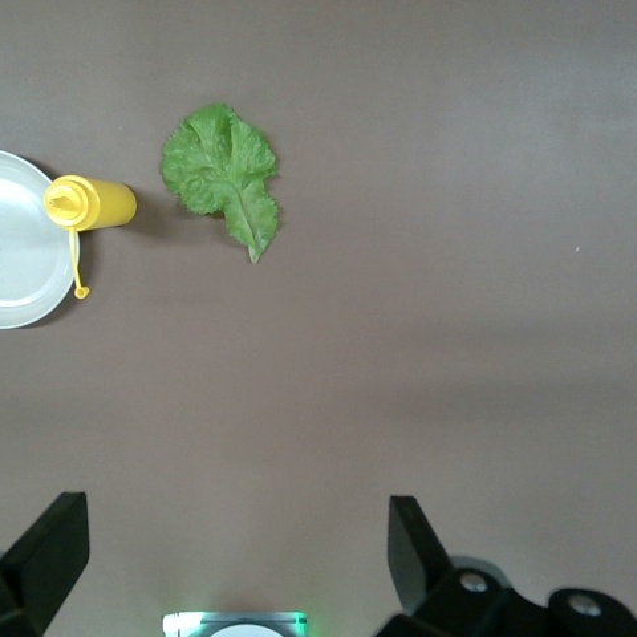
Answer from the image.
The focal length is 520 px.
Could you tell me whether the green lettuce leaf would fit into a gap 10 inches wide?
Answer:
yep
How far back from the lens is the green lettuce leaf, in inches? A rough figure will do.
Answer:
22
